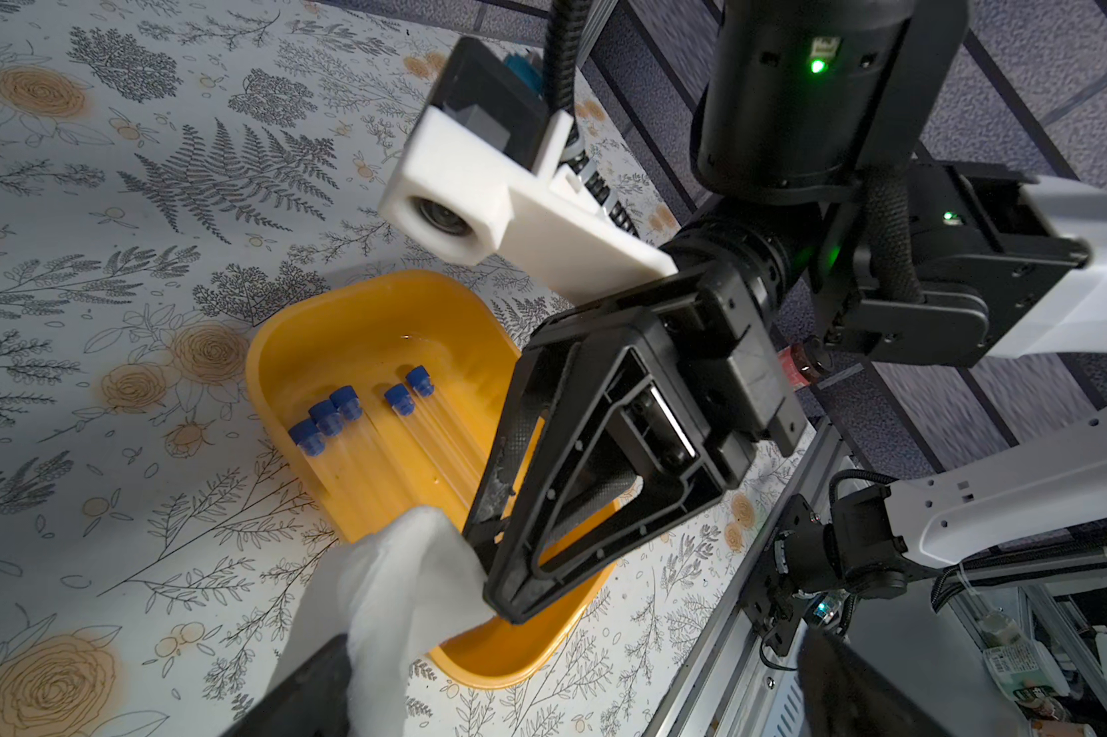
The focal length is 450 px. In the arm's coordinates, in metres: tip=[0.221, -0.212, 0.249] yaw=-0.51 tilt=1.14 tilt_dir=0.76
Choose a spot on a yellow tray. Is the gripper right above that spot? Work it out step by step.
Yellow tray: at (262, 372)
Going straight down, the gripper lands at: (361, 691)
Offset right in the image ≈ -0.097 m
Offset up in the image ≈ 0.136 m
Image right, in the arm's axes = (cos(yaw), sin(yaw)) = (cos(-0.51), sin(-0.51)) = (0.873, -0.488)
Image up, in the arm's axes = (-sin(yaw), cos(yaw)) = (0.488, 0.873)
Move = offset right × image right + offset up × image up = -0.097 × (0.873, -0.488) + 0.136 × (0.488, 0.873) = (-0.018, 0.166) m
Goal = tip + move = (0.221, -0.212) + (-0.018, 0.166) = (0.203, -0.046) m
Distance to move = √((-0.018)² + 0.166²) = 0.167 m
Lined up (within 0.02 m)? 0.167 ≥ 0.02, so no
